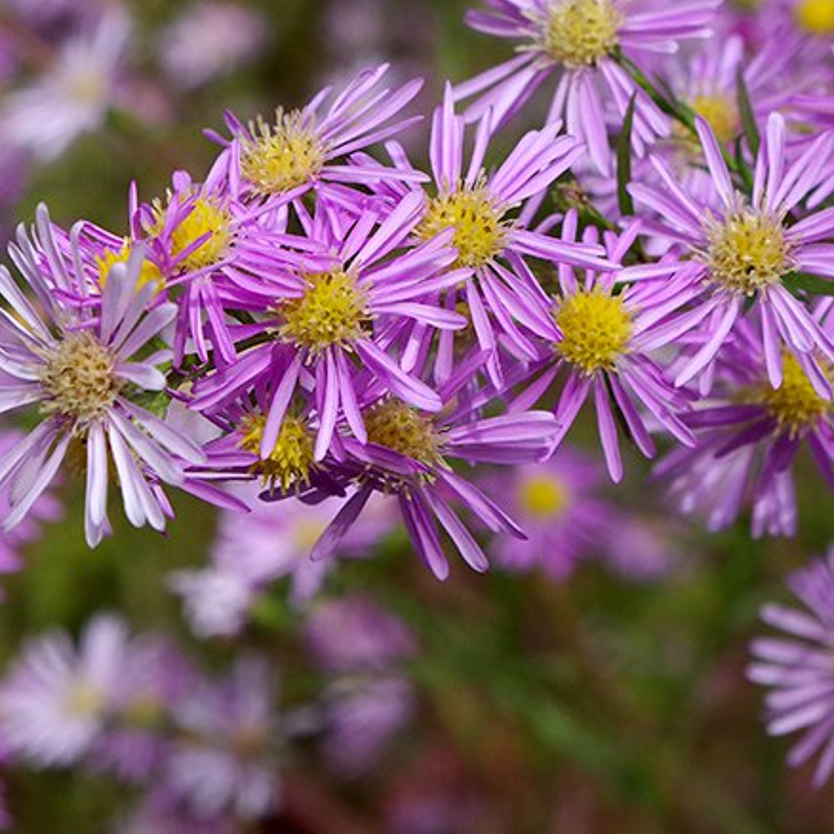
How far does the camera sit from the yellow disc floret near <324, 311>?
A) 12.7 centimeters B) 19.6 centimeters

B) 19.6 centimeters

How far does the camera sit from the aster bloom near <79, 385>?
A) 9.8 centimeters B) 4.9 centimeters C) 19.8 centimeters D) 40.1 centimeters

C) 19.8 centimeters

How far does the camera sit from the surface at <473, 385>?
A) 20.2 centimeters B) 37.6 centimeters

A) 20.2 centimeters

